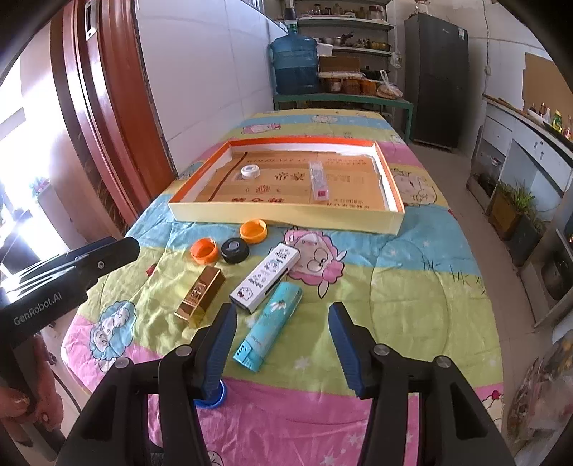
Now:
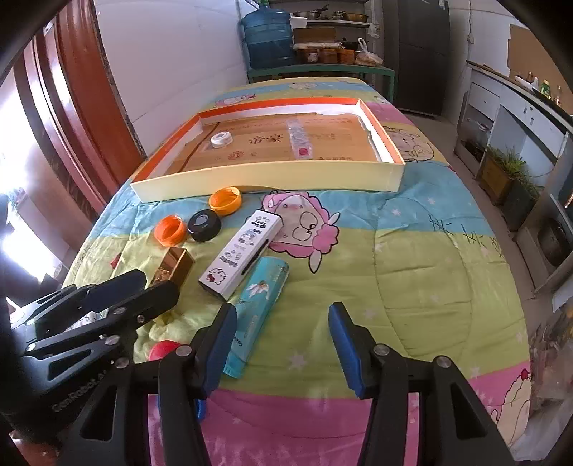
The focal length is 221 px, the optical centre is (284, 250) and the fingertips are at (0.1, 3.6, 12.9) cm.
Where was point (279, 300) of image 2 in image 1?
[293, 316]
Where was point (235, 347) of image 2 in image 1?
[257, 348]
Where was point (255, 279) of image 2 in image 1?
[276, 298]
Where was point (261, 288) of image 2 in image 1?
[280, 306]
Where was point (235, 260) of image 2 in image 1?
[261, 282]
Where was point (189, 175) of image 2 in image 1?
[223, 205]
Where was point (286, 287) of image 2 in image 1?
[299, 307]
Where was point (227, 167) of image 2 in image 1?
[257, 203]
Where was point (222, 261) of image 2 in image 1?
[250, 282]
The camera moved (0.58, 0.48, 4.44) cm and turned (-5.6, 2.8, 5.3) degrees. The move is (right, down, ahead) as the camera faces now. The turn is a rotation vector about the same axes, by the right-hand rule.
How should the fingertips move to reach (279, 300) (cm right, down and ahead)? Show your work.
Same point in image 1: (293, 316)
Lens distortion: small
With the camera's turn undone = (293, 316) rotated by (5.6, -2.8, -5.3) degrees = (287, 292)
Shift in x = 287 - 279 = 8 px, too small to triangulate
Depth by eye ≈ 14.2 cm
Right of the camera = (x - centre x) · depth / focal length = (279 - 284) · 14.2 / 221 = -0.3 cm
Down from the camera = (y - centre y) · depth / focal length = (300 - 250) · 14.2 / 221 = 3.2 cm
From the fingertips = (right, down, depth) - fingertips = (-0.3, 3.2, 14.2) - (0.1, 3.6, 12.9) = (-0.4, -0.4, 1.3) cm
Between the fingers? maybe
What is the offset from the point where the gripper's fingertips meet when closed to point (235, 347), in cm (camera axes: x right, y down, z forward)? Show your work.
Same point in image 1: (257, 348)
Lens distortion: small
With the camera's turn undone = (257, 348) rotated by (5.6, -2.8, -5.3) degrees = (255, 326)
Shift in y = 326 - 347 = -21 px
Pixels from centre = 326 - 250 = 76 px
Depth = (focal length · move down - pixels from centre · move ahead) / shift = (221 · 0.48 - 76 · 4.44) / (-21) = (106.08 - 337.44) / (-21) = -231.36 / (-21) = 11.0 cm
Right of the camera ≈ -2.6 cm
Down from the camera ≈ 5.3 cm
From the fingertips = (right, down, depth) - fingertips = (-2.6, 5.3, 11.0) - (0.1, 3.6, 12.9) = (-2.7, 1.7, -1.9) cm
Between the fingers? maybe
